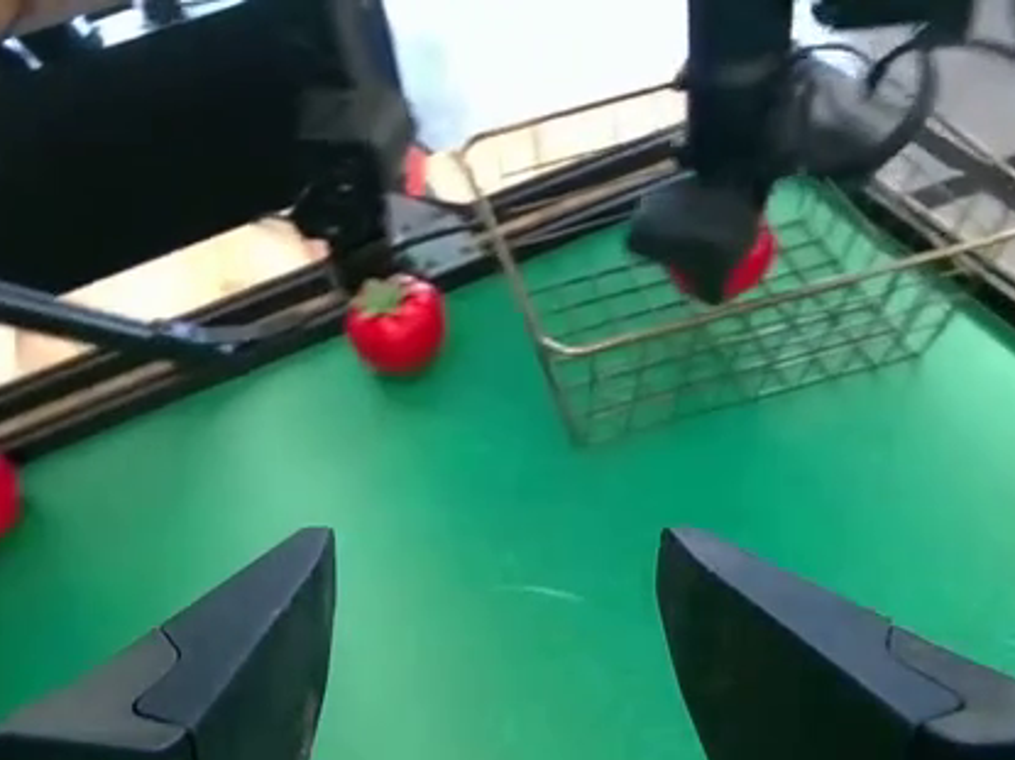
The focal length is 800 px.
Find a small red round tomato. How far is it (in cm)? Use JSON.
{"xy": [399, 306], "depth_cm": 55.8}
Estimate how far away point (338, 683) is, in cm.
45.4
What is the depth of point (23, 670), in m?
0.492
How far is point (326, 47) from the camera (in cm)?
48.5
